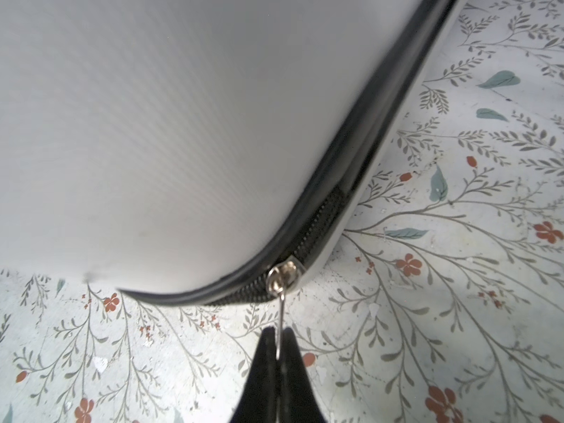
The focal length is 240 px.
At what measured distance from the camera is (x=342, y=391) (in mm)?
153

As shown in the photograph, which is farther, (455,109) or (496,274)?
(455,109)

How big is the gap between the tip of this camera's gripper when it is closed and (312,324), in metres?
0.083

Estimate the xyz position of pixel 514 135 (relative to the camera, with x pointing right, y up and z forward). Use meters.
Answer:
(0.186, 0.057, 0.191)

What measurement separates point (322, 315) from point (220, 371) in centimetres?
8.2

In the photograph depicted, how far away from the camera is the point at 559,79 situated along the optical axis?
0.200 meters

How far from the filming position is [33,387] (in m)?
0.198

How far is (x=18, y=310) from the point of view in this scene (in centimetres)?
23.1

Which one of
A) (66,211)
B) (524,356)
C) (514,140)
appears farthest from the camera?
(514,140)

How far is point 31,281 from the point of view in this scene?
0.242 m

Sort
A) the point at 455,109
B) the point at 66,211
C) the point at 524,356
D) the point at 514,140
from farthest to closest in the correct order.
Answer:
the point at 455,109, the point at 514,140, the point at 524,356, the point at 66,211

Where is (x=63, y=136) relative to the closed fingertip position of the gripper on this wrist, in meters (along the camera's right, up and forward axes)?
(-0.037, 0.061, -0.053)

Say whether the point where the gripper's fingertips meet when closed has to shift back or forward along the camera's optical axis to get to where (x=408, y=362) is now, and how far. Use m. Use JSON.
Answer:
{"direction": "forward", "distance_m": 0.056}

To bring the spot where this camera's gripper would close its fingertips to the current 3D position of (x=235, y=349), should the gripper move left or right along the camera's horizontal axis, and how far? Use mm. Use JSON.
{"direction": "left", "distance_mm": 32}

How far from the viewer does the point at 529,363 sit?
139 mm

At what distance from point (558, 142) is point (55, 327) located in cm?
44.3

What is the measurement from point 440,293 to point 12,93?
0.207 meters

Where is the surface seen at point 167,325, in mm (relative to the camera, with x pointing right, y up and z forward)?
(-93, -86, 193)

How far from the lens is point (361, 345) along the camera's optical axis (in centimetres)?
16.0

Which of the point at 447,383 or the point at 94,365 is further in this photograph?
the point at 94,365

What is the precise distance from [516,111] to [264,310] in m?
0.256

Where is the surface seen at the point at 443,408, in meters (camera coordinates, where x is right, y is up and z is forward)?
(0.093, -0.106, 0.140)

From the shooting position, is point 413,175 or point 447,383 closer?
point 447,383

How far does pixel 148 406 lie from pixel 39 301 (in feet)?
0.524

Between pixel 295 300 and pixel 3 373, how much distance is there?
0.883 feet

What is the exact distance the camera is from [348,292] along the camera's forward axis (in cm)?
17.3

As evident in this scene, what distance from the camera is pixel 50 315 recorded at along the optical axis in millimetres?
221
